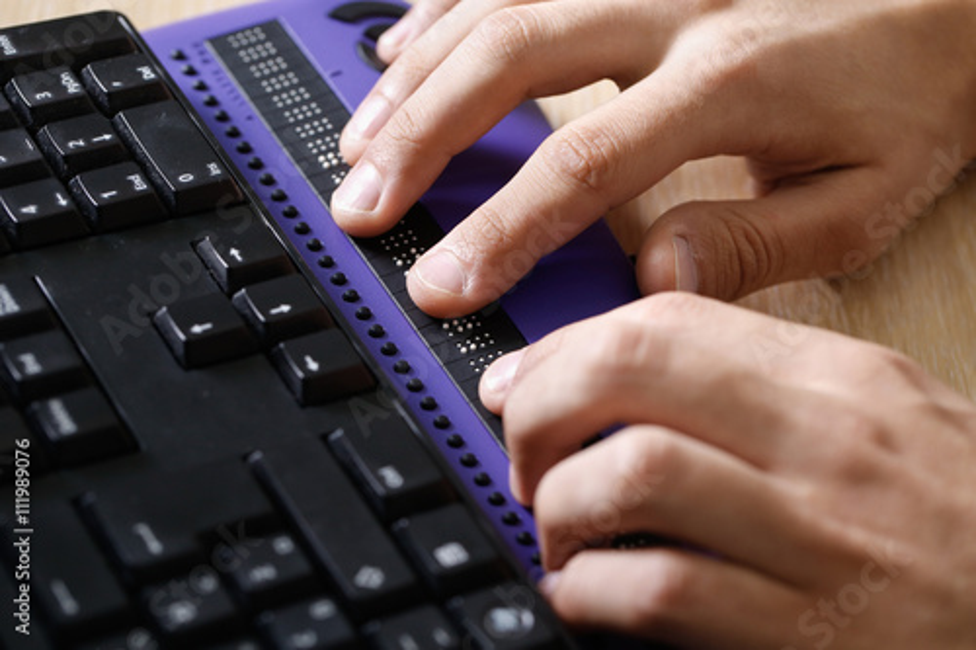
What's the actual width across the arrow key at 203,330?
0.017 metres
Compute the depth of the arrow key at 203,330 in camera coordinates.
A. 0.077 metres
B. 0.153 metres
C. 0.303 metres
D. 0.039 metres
C
